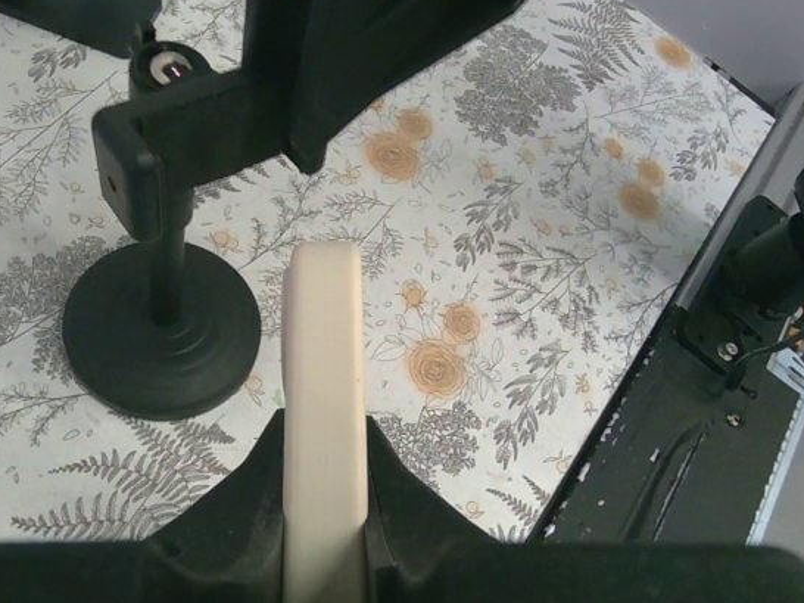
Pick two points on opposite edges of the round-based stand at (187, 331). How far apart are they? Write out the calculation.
Physical span: about 11.0 cm
Edge pixels: (62, 331), (259, 331)
Span in pixels = 259 - 62 = 197 px
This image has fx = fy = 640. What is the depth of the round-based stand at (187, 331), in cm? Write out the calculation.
Distance from the camera = focal length * physical span / span in pixels = 640 * 11.0 / 197 = 35.7 cm
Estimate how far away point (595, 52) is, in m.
0.603
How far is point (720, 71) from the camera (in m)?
0.679
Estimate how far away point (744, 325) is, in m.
0.488
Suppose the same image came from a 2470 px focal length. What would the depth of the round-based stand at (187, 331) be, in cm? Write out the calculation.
Distance from the camera = focal length * physical span / span in pixels = 2470 * 11.0 / 197 = 137.9 cm
